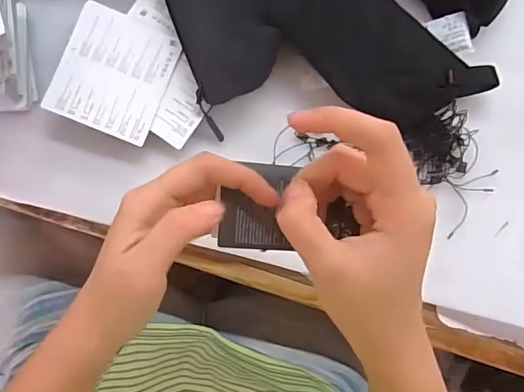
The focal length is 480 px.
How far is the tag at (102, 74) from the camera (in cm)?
40.0
